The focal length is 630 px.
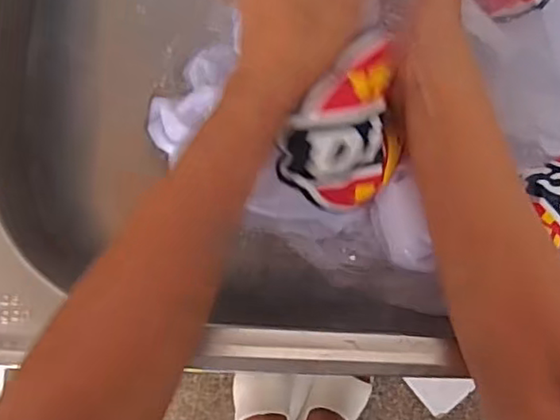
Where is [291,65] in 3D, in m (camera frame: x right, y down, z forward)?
(0.008, -0.073, 0.332)

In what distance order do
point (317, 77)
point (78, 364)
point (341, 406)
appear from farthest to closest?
point (341, 406) > point (317, 77) > point (78, 364)

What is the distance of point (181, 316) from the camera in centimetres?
33.3

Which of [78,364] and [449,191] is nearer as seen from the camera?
[78,364]

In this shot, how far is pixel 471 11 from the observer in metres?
0.425

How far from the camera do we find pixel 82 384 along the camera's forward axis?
0.996 ft

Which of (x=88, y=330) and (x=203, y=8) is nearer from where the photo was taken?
(x=88, y=330)

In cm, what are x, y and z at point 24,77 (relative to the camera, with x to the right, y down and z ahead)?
(-15.3, -8.1, 43.6)

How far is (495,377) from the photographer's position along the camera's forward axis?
0.336 metres

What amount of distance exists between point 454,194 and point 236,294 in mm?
162

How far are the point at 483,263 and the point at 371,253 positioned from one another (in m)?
0.089

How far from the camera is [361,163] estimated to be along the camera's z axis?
36.9 cm

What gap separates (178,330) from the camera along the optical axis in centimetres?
33.2

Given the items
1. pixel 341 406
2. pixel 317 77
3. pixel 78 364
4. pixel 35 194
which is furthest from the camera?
pixel 341 406

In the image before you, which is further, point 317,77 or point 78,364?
point 317,77

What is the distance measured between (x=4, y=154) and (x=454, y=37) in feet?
0.904

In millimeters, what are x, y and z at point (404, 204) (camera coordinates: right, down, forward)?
(81, -3, 398)

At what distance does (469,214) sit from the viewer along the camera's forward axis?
343mm

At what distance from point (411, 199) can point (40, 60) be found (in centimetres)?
25.3

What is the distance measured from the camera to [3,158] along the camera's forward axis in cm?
41.3

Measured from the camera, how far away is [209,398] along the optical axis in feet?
3.946

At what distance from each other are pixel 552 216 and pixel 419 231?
9.6cm

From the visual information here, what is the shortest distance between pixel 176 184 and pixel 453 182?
0.496 ft
